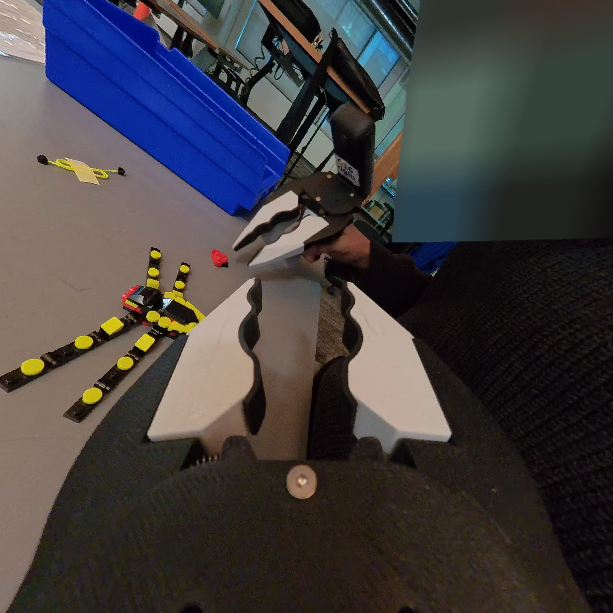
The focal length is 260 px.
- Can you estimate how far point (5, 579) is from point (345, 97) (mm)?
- ~1789 mm
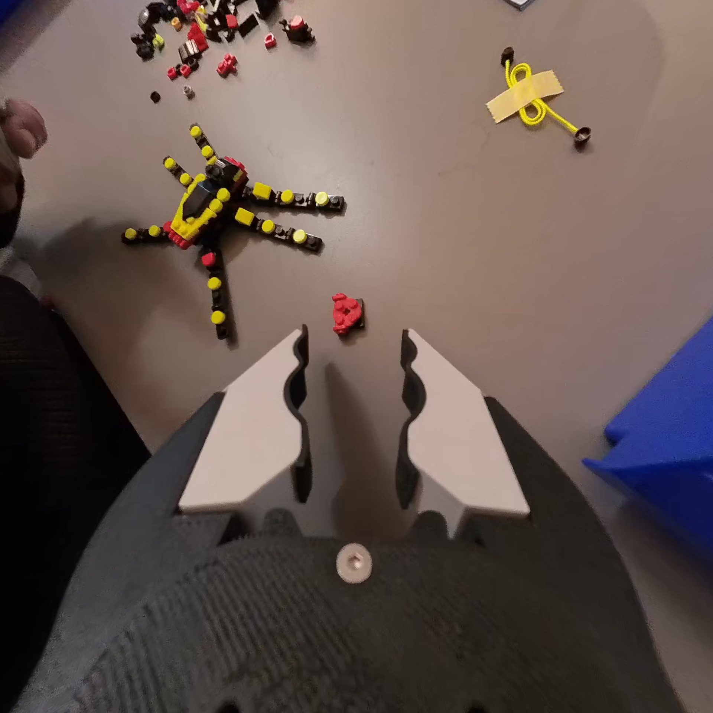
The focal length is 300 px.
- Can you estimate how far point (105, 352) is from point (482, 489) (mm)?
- ~259 mm
